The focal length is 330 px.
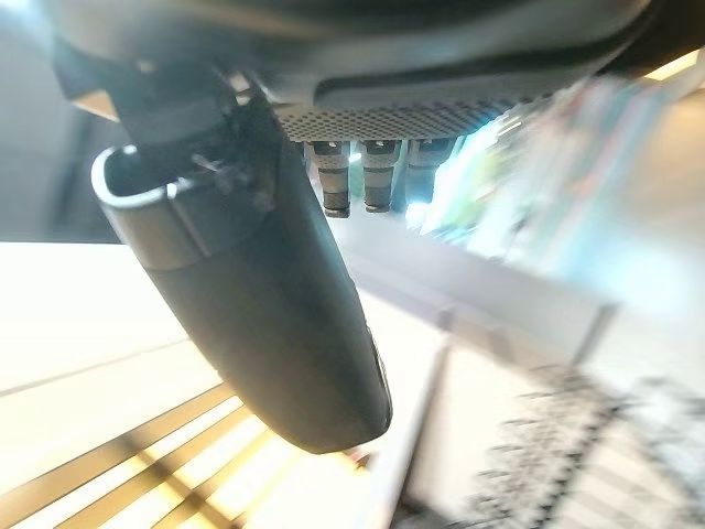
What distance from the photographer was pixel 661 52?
6.2 cm

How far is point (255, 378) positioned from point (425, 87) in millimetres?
72

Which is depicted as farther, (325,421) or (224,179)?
(325,421)

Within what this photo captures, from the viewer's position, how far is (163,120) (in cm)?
5.1

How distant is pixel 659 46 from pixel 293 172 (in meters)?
0.072

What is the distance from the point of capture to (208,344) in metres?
0.078

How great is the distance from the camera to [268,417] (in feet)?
0.289

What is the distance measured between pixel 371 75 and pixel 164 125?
0.037 m

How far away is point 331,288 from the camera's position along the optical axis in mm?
78

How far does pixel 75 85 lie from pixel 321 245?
0.048 meters

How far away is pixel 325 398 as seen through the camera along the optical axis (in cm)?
8.3

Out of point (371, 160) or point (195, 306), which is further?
point (371, 160)

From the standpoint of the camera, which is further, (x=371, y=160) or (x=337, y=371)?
(x=371, y=160)

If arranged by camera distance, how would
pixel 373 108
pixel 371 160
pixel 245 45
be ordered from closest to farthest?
pixel 245 45
pixel 373 108
pixel 371 160

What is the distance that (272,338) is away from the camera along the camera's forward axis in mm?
71

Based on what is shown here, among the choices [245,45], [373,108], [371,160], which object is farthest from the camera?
[371,160]

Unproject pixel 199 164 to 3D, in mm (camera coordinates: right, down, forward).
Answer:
(-24, -18, 53)

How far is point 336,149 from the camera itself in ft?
0.439

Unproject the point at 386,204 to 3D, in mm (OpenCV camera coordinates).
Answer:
(18, -38, 174)

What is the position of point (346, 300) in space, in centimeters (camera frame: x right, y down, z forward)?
(-0.1, 0.6, 8.3)

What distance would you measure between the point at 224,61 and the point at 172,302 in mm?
52

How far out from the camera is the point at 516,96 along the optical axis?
0.232 ft
